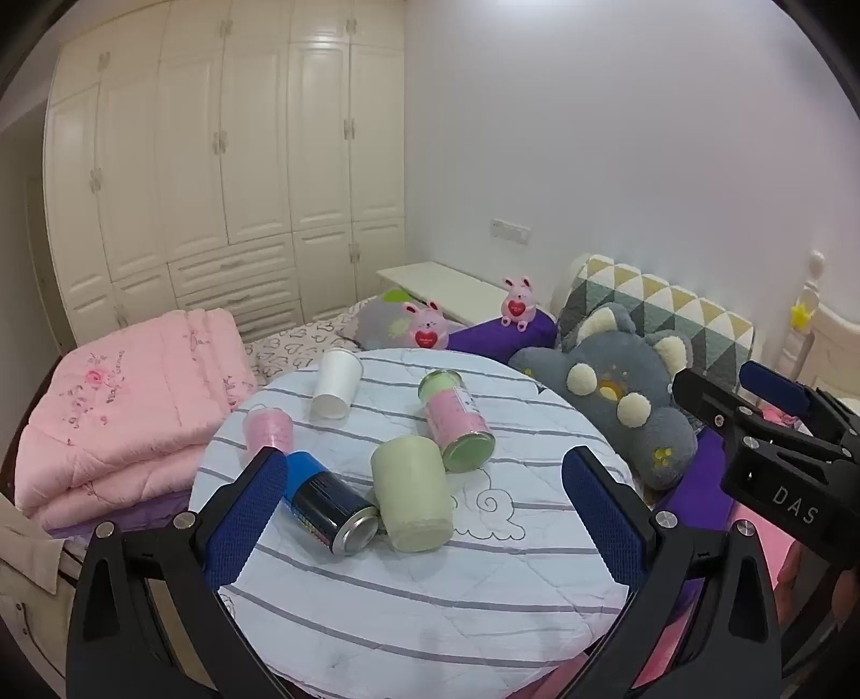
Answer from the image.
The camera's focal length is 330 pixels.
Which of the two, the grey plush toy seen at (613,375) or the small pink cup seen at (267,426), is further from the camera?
That's the grey plush toy.
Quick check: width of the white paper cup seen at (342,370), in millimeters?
roughly 60 millimeters
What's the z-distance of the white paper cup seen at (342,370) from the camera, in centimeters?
Close to 46.8 centimeters.
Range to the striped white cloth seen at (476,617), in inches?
Roughly 8.7 inches.
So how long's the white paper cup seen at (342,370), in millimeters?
Best guess, 106 millimeters.
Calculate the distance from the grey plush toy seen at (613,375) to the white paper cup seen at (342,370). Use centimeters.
It's about 71.5 centimeters.
